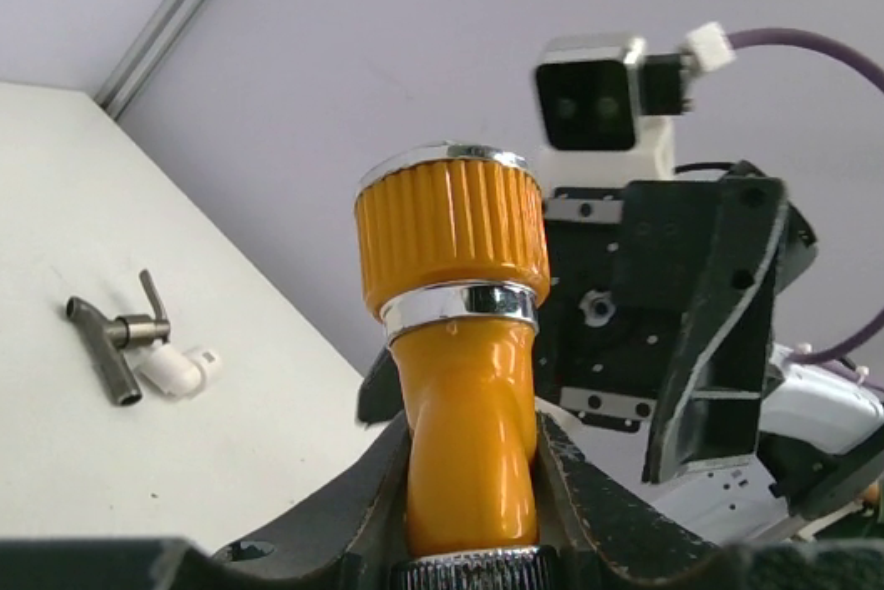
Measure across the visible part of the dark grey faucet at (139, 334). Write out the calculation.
Real size ≈ 7.1 cm
Edge pixels: (92, 355), (169, 322)
Size in pixels = √((169 - 92)² + (355 - 322)²) = 84 px
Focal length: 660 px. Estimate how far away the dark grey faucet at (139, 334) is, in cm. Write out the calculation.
Depth = focal length × real size / size in pixels = 660 × 7.1 / 84 = 55.8 cm
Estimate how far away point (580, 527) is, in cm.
8.4
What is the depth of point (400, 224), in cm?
12.4
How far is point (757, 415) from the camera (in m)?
0.233
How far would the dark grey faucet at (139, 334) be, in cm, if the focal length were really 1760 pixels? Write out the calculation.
Depth = focal length × real size / size in pixels = 1760 × 7.1 / 84 = 148.8 cm
